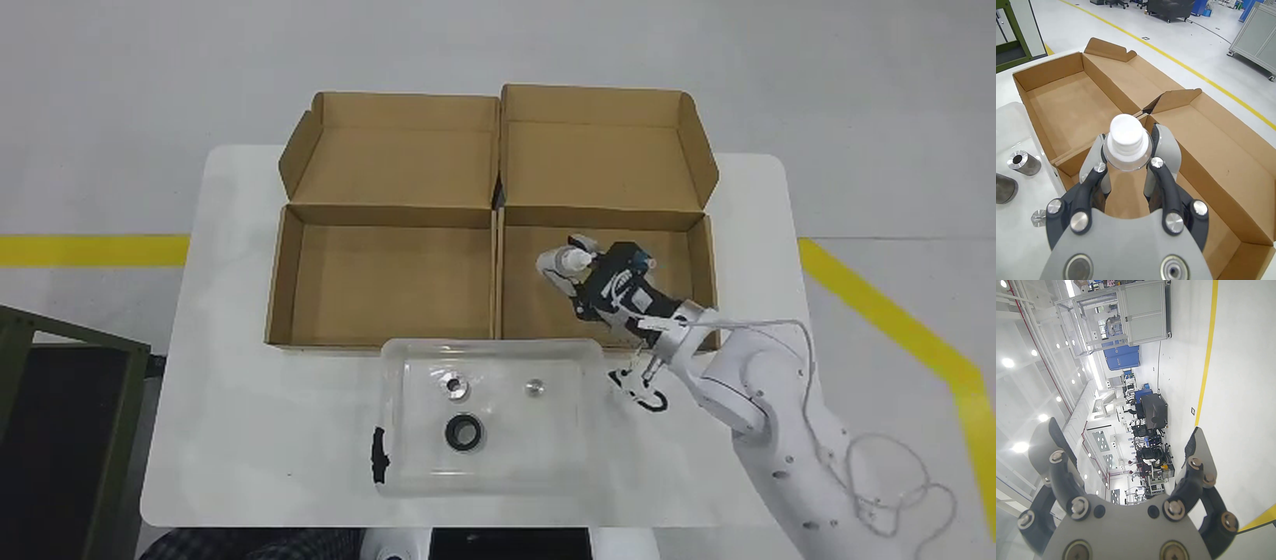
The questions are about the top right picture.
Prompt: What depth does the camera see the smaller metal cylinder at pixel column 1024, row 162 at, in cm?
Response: About 22.5 cm.

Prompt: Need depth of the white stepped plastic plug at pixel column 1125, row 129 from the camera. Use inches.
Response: Somewhere near 3.3 in.

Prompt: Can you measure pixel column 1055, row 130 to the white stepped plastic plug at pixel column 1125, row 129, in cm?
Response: Roughly 30.9 cm in a straight line.

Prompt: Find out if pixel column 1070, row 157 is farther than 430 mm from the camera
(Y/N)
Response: N

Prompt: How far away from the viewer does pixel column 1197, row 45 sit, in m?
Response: Looks like 2.290 m.

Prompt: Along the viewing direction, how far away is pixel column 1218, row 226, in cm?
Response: Roughly 25.0 cm.

